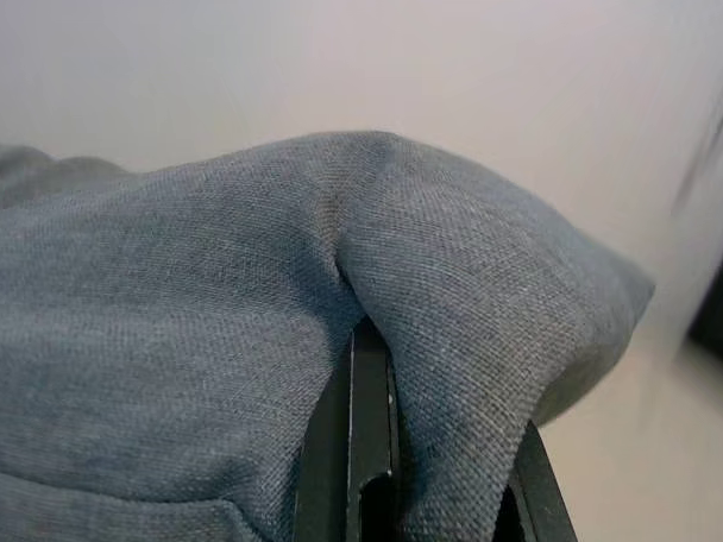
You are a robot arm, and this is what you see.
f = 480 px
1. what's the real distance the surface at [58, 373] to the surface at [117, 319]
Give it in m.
Approximately 0.015 meters
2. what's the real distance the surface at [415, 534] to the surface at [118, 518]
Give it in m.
Approximately 0.051 meters
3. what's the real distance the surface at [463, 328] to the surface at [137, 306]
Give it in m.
Approximately 0.072 meters
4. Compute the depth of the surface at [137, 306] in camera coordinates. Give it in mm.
Approximately 106 millimeters
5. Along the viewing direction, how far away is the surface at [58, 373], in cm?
Approximately 9.6 centimeters
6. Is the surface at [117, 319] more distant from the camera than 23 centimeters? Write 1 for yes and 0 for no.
0
